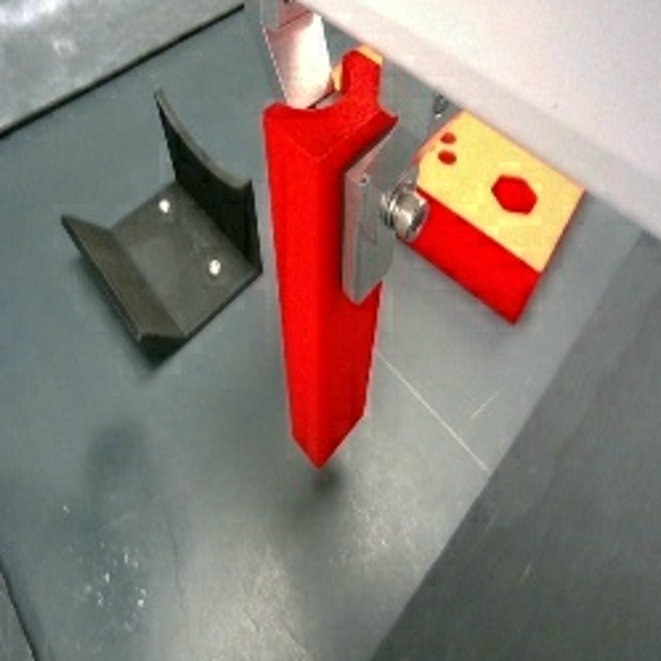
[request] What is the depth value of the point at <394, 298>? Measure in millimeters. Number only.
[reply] 339
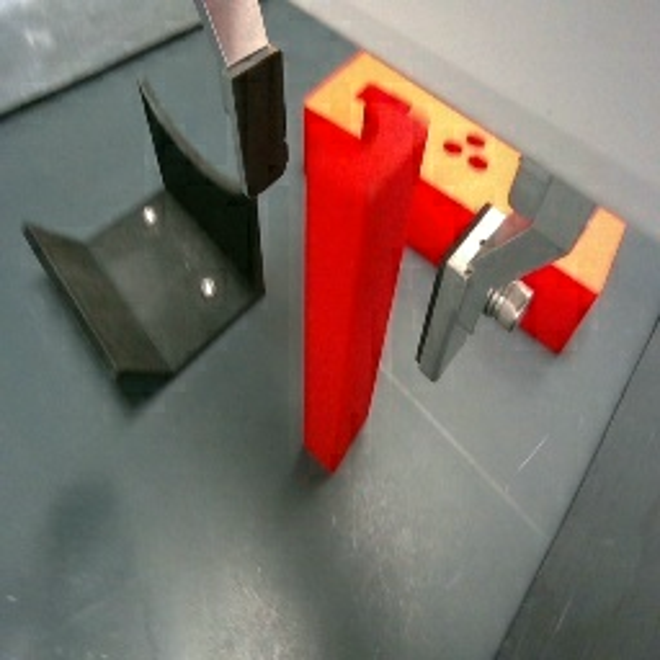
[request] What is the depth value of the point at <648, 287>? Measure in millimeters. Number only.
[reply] 304
